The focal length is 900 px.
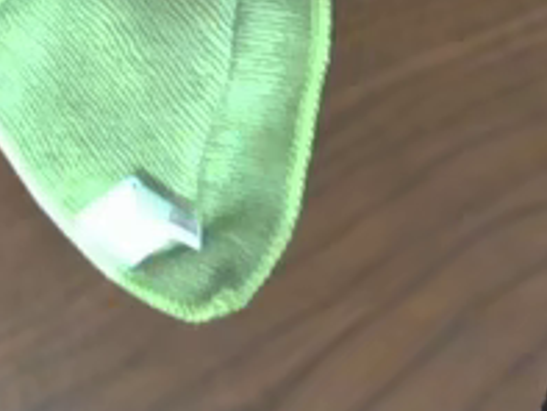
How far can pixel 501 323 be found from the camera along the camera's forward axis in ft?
0.91

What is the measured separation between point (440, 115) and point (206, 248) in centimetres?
8.3

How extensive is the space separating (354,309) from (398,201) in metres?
0.03

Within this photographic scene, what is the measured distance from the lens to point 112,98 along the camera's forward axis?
0.764 feet

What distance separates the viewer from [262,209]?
0.796ft

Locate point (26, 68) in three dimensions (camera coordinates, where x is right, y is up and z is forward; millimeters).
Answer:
(-65, 36, 231)

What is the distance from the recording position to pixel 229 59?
0.770ft

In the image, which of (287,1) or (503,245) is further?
(503,245)

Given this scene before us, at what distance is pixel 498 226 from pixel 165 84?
10.8cm

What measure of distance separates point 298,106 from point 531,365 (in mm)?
101

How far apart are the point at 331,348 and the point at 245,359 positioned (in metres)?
0.03

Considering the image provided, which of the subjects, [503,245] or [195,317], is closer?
[195,317]

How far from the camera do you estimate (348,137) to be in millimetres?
272

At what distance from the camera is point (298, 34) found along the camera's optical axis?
0.24 meters

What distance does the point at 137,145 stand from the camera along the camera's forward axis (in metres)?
0.24

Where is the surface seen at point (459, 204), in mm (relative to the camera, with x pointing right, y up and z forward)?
(52, 1, 276)

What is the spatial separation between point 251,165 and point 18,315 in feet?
0.26

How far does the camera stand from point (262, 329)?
0.875 feet

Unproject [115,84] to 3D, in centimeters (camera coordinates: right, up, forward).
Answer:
(-4.1, 3.1, 23.2)

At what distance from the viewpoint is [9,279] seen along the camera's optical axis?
256 mm
